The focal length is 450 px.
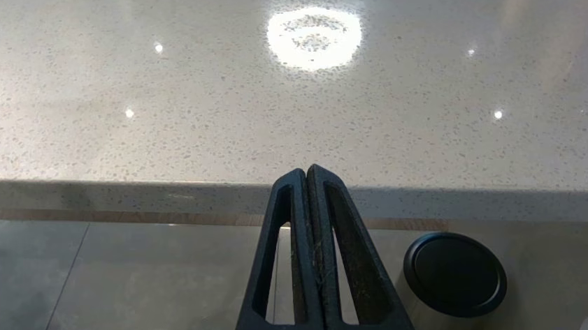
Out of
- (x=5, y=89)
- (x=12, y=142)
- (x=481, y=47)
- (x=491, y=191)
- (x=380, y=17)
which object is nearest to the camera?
(x=491, y=191)

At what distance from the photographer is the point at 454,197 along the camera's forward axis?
1.186 feet

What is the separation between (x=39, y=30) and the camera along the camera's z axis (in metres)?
0.538

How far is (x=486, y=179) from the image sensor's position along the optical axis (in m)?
0.364

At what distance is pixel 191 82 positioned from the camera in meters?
0.458

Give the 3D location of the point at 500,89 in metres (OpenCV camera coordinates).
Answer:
(0.200, -0.072, 0.451)

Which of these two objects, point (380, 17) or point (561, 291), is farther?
point (561, 291)

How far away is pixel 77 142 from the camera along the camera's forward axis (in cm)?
39.4

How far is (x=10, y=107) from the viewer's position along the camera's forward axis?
1.415 ft

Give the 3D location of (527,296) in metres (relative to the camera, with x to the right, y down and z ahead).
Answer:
(0.442, 0.250, 0.853)

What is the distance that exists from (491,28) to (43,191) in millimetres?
500

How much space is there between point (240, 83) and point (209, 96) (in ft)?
0.119

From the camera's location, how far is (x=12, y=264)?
48.54 inches

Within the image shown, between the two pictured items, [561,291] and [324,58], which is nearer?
[324,58]

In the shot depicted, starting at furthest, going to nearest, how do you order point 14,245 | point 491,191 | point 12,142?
point 14,245 > point 12,142 > point 491,191

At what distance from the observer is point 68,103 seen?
0.435m

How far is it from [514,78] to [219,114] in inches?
11.59

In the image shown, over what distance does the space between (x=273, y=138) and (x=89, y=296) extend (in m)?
1.013

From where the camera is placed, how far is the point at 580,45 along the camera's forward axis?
1.670ft

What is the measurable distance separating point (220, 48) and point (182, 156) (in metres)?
0.174

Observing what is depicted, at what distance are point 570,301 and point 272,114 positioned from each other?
0.621 meters

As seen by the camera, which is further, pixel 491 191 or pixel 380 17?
pixel 380 17

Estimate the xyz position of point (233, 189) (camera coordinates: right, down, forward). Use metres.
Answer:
(-0.049, 0.020, 0.359)
